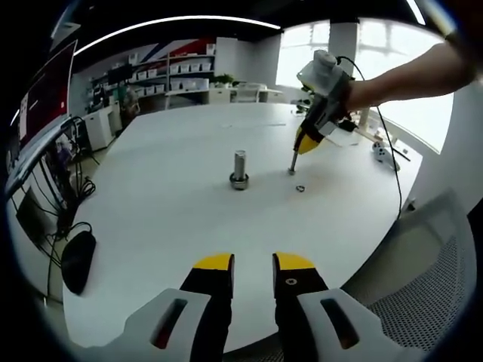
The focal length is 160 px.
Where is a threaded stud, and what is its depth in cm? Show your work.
Pixel: (240, 169)
Opposite edges: (239, 150), (239, 189)
Span in the image = 189 - 150 = 39 px
Real span ≈ 7.1 cm
Depth = focal length × real span / span in the image = 160 × 7.1 / 39 = 29.1 cm
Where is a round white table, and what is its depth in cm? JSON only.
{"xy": [174, 219], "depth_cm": 22.2}
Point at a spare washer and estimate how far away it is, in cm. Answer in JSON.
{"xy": [300, 187], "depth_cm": 31.2}
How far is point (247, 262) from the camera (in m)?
0.181
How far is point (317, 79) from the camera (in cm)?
20.1
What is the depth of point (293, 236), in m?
0.217
